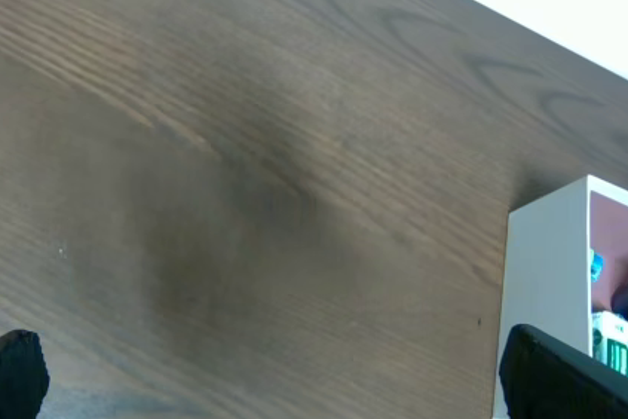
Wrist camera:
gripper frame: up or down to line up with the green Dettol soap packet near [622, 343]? Go down.
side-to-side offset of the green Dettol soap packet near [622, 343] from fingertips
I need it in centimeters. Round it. Maybe 30 cm right.
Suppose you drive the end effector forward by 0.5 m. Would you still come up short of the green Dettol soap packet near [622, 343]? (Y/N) N
